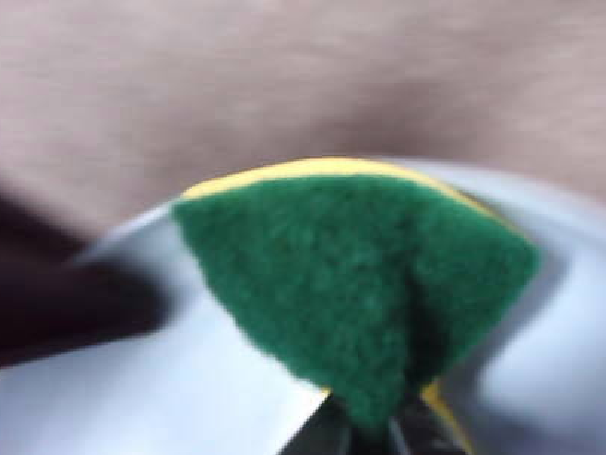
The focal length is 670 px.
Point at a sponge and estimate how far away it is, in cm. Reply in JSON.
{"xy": [360, 269], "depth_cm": 12.8}
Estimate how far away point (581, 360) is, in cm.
23.8
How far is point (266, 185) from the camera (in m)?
0.14
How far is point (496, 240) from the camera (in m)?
0.14
